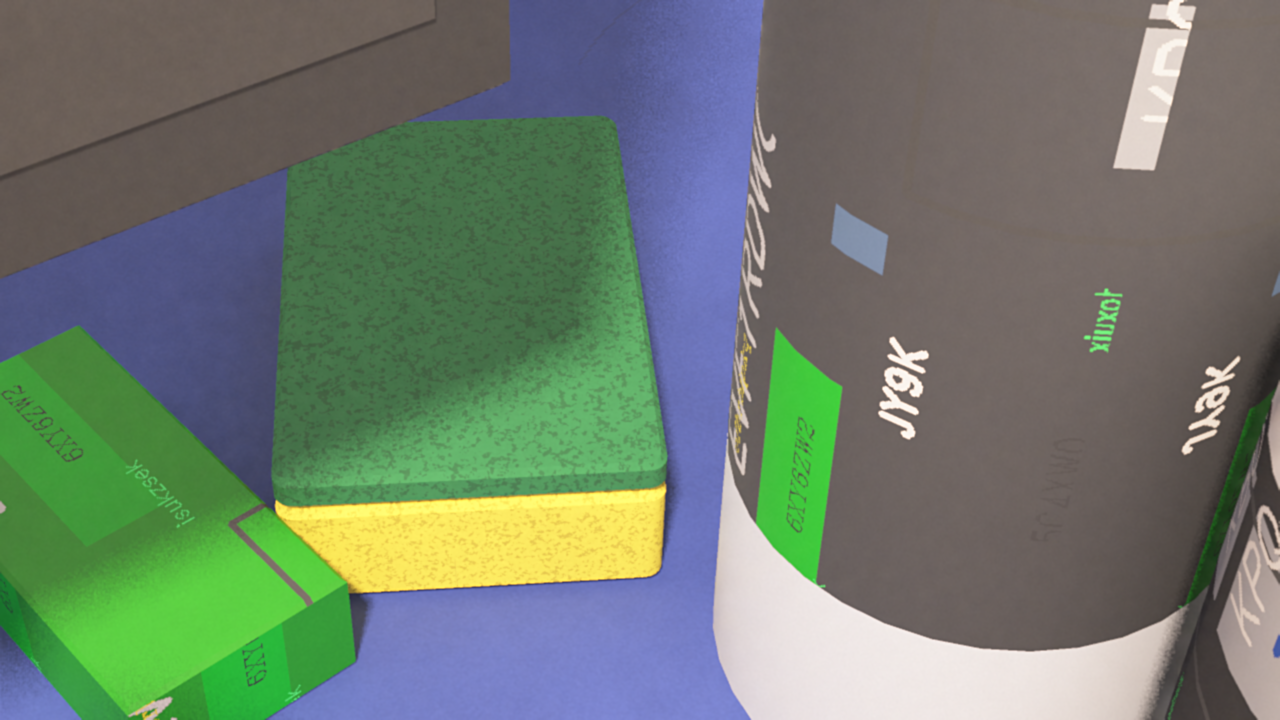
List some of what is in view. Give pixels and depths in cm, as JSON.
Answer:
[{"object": "sponge", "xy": [468, 359], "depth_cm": 32.2}]

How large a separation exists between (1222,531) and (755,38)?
21.0 cm

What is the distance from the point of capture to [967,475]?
0.802 ft

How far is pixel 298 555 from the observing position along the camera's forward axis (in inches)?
11.80

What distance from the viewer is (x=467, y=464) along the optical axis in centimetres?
30.5

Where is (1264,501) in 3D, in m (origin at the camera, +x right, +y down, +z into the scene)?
(0.069, 0.016, 0.217)

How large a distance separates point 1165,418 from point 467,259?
0.141 meters

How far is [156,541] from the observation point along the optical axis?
30.1 cm

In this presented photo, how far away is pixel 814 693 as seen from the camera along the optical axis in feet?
0.939

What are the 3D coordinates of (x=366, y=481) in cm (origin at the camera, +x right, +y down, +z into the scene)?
(-4.2, 1.9, 30.2)

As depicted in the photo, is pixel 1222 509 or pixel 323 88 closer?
pixel 323 88

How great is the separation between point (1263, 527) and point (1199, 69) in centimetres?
5.2

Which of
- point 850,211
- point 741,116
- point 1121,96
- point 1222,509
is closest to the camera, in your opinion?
point 1121,96

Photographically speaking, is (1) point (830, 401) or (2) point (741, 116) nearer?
(1) point (830, 401)

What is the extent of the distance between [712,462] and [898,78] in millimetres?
141

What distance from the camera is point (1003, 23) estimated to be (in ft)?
0.665

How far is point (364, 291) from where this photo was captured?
33.4 centimetres

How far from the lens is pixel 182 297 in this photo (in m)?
0.374
